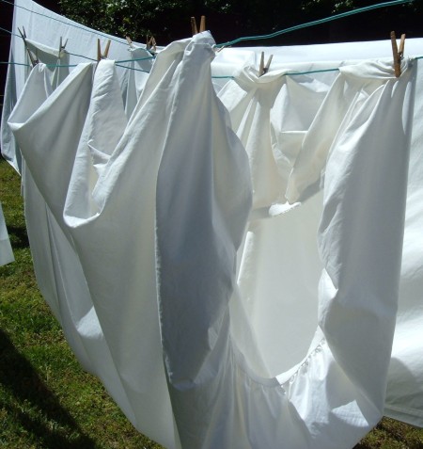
The distance from the sheet draped over line @ [109, 233] to the wooden clothespin @ [398, 53] is 0.63 m.
The distance from point [309, 302] to point [302, 280] is 0.05 m.
The distance from point [347, 253] to point [182, 98] is 0.40 m.
The wooden clothespin @ [398, 53] has a depth from the camera of 1.72 m.
The z-distance from the camera to the sheet draped over line @ [109, 233] is 1.88 m.
